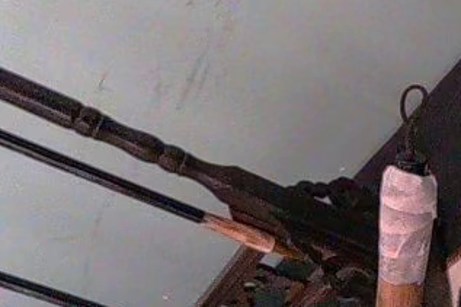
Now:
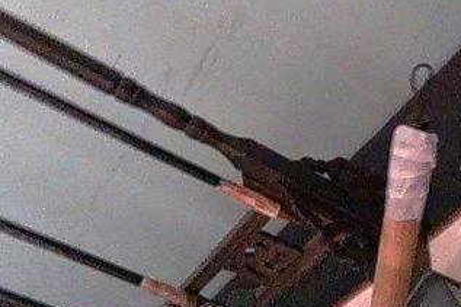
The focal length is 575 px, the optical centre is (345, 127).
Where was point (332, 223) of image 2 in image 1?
[334, 256]
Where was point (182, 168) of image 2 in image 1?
[160, 204]
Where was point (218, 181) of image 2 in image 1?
[203, 216]
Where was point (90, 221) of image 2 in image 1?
[95, 245]
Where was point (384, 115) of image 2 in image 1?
[394, 119]
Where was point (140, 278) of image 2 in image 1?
out of view
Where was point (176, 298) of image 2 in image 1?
out of view
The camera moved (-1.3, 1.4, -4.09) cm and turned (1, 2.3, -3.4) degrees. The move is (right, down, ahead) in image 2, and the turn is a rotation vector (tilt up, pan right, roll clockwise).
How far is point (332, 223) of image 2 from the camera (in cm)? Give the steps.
Same point in image 1: (334, 256)
Lens distortion: small
Corrected for the turn = (334, 256) rotated by (-1, -2.3, 3.4) degrees = (303, 265)
Parallax in y = 265 − 223 = 42 px
Pixels from centre = 265 − 127 = 138 px
Depth = (focal length × move down − pixels from centre × move ahead) ÷ parallax = (575 × 1.4 − 138 × (-4.09)) ÷ 42 = (805 − (-564.42)) ÷ 42 = 1369.42 ÷ 42 = 32.6 cm
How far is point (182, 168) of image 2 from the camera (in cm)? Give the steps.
Same point in image 1: (160, 204)
Lens distortion: small
Corrected for the turn = (160, 204) rotated by (-1, -2.3, 3.4) degrees = (129, 203)
Parallax in x = 129 − 182 = -53 px
Pixels from centre = 129 − 345 = -216 px
Depth = (focal length × move right − pixels from centre × move ahead) ÷ parallax = (575 × (-1.3) − (-216) × (-4.09)) ÷ (-53) = (-747.5 − 883.44) ÷ (-53) = -1630.94 ÷ (-53) = 30.8 cm
